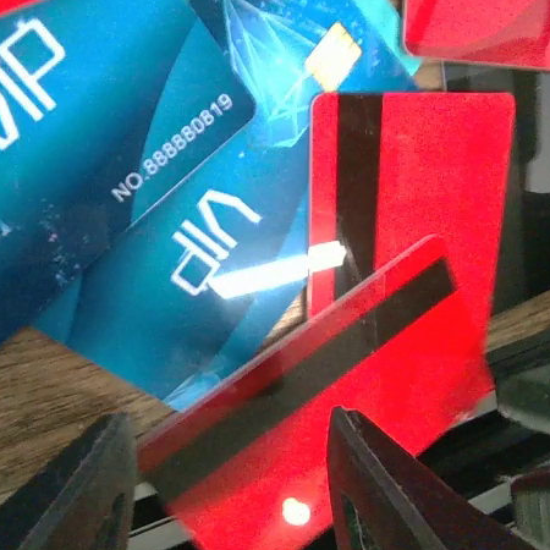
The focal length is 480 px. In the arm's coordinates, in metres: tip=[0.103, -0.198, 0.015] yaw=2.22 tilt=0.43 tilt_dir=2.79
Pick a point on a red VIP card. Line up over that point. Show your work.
Red VIP card: at (236, 466)
Spot straight below the gripper: (216, 418)
Offset right in the picture ≈ 0.005 m
Offset up in the picture ≈ -0.014 m
Picture right, in the arm's axes = (cos(yaw), sin(yaw)) = (cos(2.22), sin(2.22)) = (-0.605, 0.797)
Picture up, in the arm's axes = (-sin(yaw), cos(yaw)) = (-0.797, -0.605)
Move = offset right · picture right + offset up · picture up = 0.005 · (-0.605, 0.797) + (-0.014) · (-0.797, -0.605) = (0.008, 0.012) m
Target = tip + move = (0.103, -0.198) + (0.008, 0.012) = (0.111, -0.186) m
Distance to move = √(0.008² + 0.012²) = 0.014 m
Lined up before moving (within 0.02 m)? 0.014 < 0.02, so yes
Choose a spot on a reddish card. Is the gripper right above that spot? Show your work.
Reddish card: at (410, 166)
Spot straight below the gripper: (216, 418)
Offset right in the picture ≈ 0.046 m
Offset up in the picture ≈ 0.053 m
Picture right, in the arm's axes = (cos(yaw), sin(yaw)) = (cos(2.22), sin(2.22)) = (-0.605, 0.797)
Picture up, in the arm's axes = (-sin(yaw), cos(yaw)) = (-0.797, -0.605)
Move = offset right · picture right + offset up · picture up = 0.046 · (-0.605, 0.797) + 0.053 · (-0.797, -0.605) = (-0.070, 0.005) m
Target = tip + move = (0.103, -0.198) + (-0.070, 0.005) = (0.033, -0.193) m
Distance to move = √((-0.070)² + 0.005²) = 0.070 m
Lined up (within 0.02 m)? 0.070 ≥ 0.02, so no
